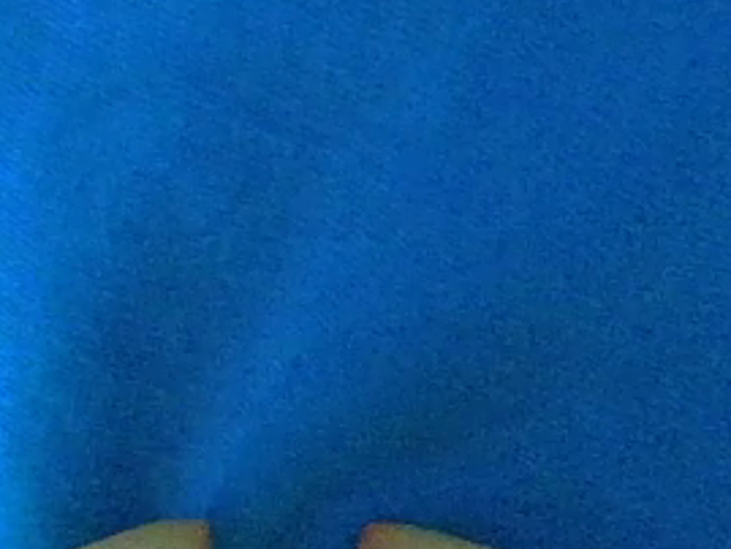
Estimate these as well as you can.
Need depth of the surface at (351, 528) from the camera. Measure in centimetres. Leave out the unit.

9.2

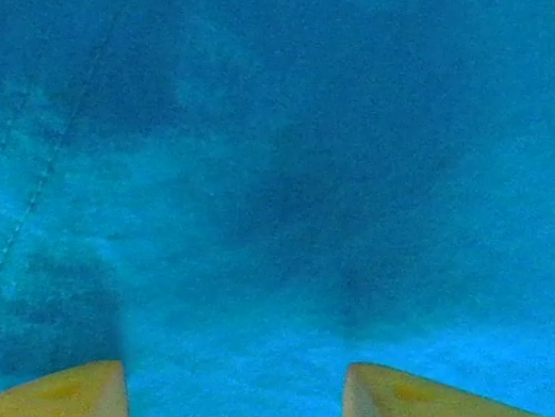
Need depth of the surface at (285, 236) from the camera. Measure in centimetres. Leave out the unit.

9.3

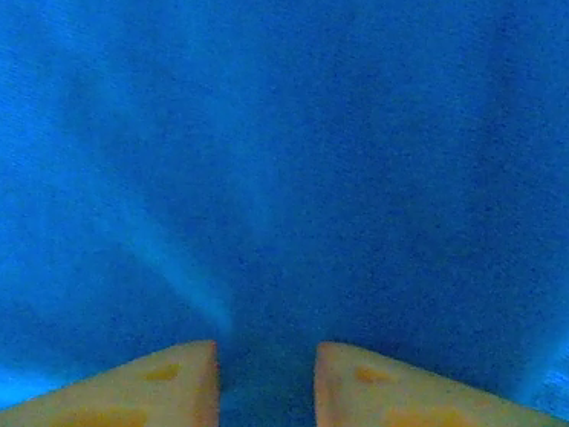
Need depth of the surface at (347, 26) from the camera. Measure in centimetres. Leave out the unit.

7.9

